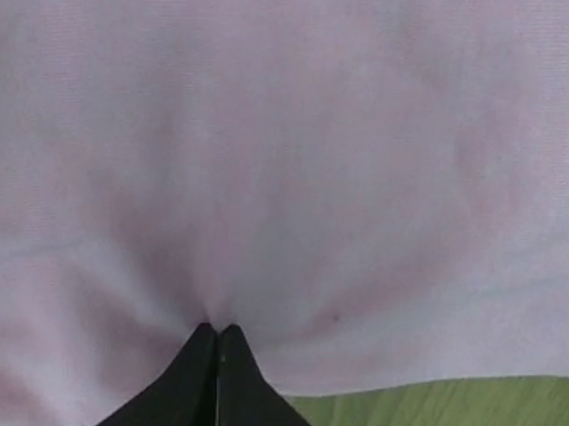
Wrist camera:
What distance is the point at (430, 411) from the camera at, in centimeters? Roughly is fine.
approximately 16 cm

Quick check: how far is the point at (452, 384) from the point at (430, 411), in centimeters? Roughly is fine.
approximately 1 cm

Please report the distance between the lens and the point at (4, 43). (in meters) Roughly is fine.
approximately 0.12 m

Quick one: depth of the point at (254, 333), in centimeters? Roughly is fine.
approximately 14 cm

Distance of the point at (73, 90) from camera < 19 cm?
yep

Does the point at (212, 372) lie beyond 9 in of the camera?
nope

